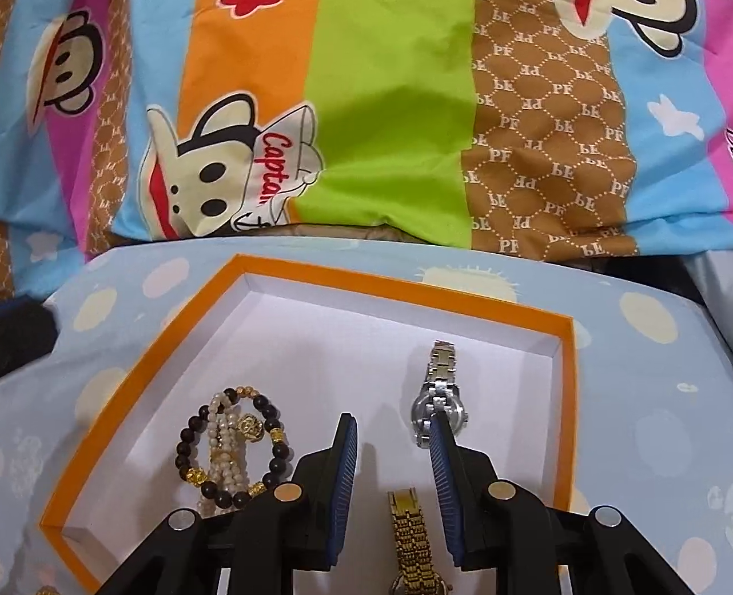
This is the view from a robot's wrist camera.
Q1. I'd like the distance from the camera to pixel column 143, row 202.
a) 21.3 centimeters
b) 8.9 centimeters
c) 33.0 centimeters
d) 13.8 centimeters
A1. c

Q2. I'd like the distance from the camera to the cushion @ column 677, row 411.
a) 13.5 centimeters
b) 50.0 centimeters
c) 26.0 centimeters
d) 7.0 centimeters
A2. a

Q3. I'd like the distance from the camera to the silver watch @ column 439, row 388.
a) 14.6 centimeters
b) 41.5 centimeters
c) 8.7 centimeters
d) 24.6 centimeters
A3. a

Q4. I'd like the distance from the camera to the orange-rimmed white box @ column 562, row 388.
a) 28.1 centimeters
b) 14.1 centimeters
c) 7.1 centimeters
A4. b

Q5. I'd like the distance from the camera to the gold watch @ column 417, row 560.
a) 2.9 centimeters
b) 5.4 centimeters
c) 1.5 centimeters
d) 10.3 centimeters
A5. d

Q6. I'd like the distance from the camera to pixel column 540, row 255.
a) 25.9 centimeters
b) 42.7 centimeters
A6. a

